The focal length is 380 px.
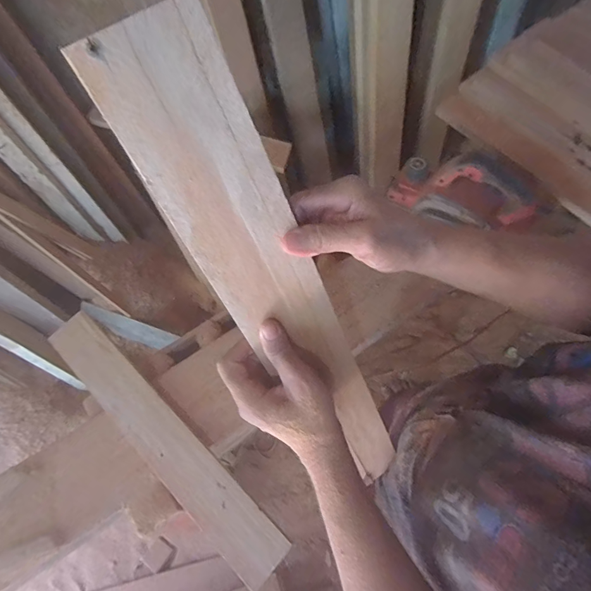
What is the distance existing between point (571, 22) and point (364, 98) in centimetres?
48.9

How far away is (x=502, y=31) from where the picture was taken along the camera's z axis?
1.258 metres

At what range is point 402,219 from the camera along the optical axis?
0.316 m

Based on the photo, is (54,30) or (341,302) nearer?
(341,302)

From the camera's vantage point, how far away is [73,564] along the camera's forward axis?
3.912 ft

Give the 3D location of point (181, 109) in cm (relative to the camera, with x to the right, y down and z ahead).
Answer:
(-7.5, -12.2, 24.5)

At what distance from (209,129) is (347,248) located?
0.134 m

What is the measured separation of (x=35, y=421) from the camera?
3.622 ft

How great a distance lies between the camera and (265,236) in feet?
1.007

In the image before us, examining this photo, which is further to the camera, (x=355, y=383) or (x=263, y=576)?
(x=263, y=576)

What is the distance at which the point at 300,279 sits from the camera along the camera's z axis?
0.338m

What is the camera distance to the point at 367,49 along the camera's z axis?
95.4 cm

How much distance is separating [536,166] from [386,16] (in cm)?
51.3

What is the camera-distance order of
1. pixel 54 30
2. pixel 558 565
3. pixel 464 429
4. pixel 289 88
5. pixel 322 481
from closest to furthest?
pixel 558 565, pixel 322 481, pixel 464 429, pixel 54 30, pixel 289 88

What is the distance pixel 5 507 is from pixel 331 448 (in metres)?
0.609

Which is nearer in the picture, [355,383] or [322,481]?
[322,481]

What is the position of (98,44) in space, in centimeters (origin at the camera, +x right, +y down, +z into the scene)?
(-11.3, -14.5, 21.4)

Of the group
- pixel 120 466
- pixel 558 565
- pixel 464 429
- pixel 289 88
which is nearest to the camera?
pixel 558 565

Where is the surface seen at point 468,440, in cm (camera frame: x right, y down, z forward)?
(16.9, 14.1, 37.1)

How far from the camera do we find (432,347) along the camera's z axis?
1.363 meters

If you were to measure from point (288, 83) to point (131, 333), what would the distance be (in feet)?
2.839

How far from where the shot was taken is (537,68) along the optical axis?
0.777m

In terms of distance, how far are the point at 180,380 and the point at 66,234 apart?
0.609m
